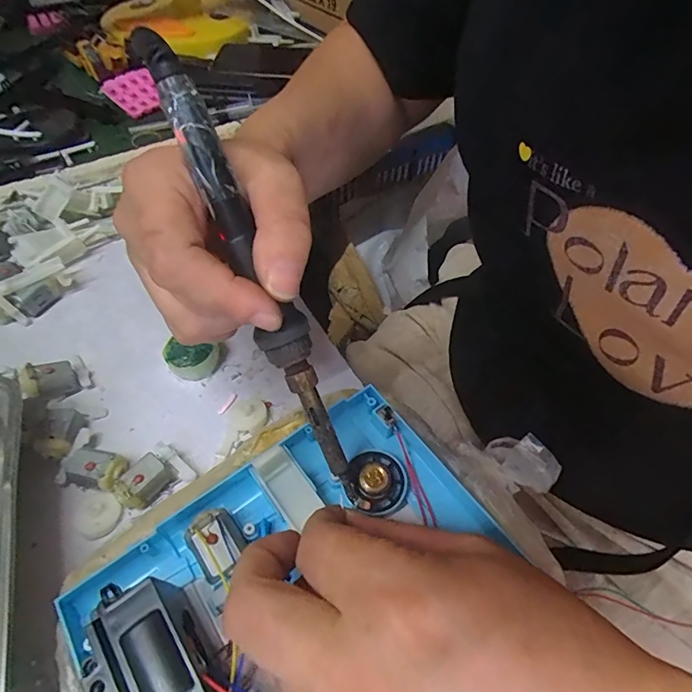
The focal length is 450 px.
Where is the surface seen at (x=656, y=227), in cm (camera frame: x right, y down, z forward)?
(10.4, -4.0, 15.1)

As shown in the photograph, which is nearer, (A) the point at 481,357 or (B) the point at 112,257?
(A) the point at 481,357

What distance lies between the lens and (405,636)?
0.116 metres

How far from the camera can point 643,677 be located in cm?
12.1

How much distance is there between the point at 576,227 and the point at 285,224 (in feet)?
0.369

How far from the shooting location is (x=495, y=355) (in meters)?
0.314

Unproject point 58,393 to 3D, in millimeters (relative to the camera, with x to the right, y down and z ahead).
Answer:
(-176, 29, 276)

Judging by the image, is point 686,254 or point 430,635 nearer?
point 430,635

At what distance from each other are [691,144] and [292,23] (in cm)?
63.8

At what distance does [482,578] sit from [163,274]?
140mm

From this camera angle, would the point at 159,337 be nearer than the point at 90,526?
No

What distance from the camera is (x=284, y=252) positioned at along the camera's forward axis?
0.167 m

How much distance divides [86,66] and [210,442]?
1.716 feet

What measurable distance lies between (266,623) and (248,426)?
0.144 meters

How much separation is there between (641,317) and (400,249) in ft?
1.178

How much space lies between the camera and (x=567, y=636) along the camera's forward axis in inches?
4.85

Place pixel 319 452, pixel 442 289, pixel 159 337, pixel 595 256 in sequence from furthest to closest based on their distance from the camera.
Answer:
pixel 442 289
pixel 159 337
pixel 319 452
pixel 595 256

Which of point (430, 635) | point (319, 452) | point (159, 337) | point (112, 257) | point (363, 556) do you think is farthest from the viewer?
point (112, 257)

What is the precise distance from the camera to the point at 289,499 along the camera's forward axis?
20.7 cm

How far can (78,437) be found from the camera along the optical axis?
255 millimetres

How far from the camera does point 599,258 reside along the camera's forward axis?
176 mm

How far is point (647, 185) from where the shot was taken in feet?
0.494

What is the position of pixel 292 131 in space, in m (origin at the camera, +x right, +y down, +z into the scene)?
(-0.029, -0.117, 0.245)
